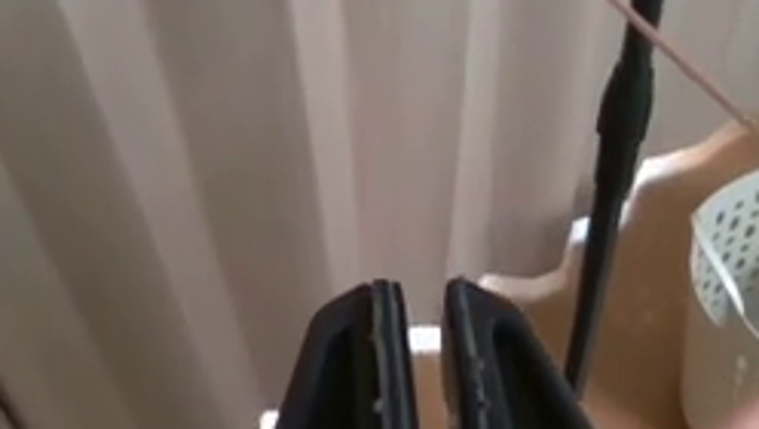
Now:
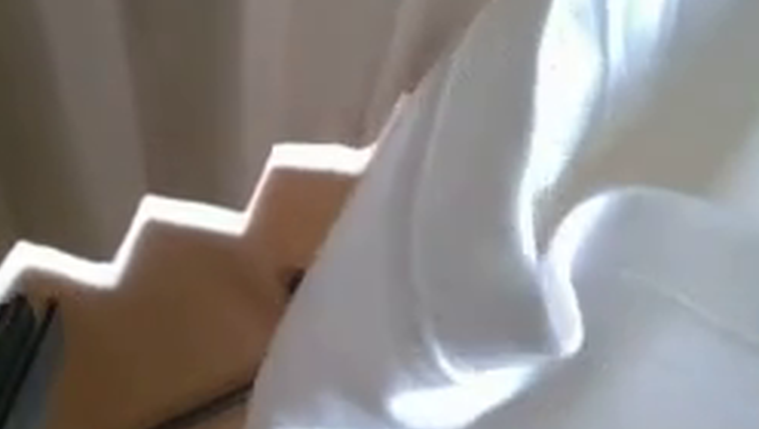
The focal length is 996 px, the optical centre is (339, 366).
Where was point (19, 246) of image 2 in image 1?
out of view
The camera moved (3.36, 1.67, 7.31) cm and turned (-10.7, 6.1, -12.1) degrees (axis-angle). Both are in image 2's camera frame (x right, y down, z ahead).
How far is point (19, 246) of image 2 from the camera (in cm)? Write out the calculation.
In image 1: out of view, so can't triangulate
Depth: about 118.4 cm
